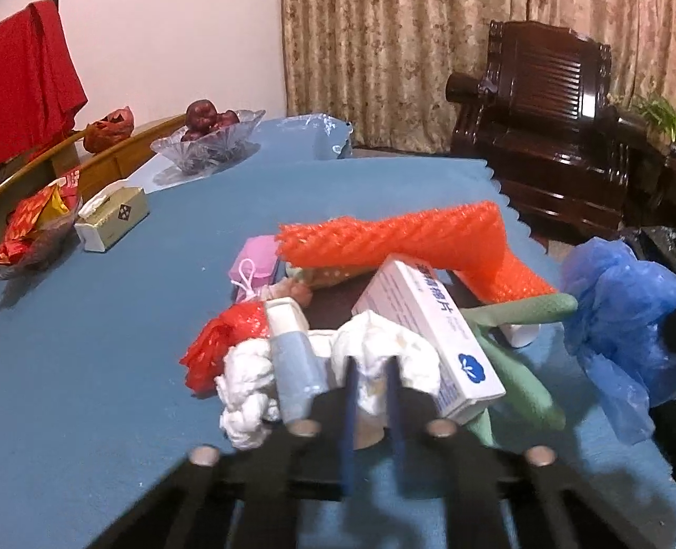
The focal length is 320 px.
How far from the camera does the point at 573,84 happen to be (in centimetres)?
115.5

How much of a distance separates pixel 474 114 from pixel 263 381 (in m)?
1.384

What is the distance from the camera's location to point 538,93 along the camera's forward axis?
1296 mm

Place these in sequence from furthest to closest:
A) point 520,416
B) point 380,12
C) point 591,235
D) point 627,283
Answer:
point 380,12 > point 591,235 > point 520,416 > point 627,283

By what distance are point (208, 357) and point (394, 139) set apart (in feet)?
7.517

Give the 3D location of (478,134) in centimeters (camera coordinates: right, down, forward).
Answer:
(56.2, -58.4, 115.3)

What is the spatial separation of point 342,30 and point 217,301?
2.334m

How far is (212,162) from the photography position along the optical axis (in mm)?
622

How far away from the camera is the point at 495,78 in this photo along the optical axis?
137.1cm

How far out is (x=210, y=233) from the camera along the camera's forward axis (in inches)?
15.67

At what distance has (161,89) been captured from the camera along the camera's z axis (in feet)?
4.692

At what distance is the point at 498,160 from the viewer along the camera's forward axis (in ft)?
3.719

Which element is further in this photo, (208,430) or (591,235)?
(591,235)

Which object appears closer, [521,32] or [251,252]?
[251,252]

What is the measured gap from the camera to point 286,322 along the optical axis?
0.155m

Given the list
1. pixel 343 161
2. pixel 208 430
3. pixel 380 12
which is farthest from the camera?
pixel 380 12

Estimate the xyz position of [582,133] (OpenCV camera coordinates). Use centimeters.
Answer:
(125.7, -77.5, 122.0)

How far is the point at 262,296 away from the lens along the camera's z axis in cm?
25.1

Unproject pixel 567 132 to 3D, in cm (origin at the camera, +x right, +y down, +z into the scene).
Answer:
(118.7, -78.2, 127.1)

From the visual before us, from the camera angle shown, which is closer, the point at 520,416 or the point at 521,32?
the point at 520,416

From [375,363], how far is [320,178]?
40.0 centimetres

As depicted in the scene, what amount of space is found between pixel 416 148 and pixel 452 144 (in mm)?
1003

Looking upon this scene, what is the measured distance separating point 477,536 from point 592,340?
11.7 cm
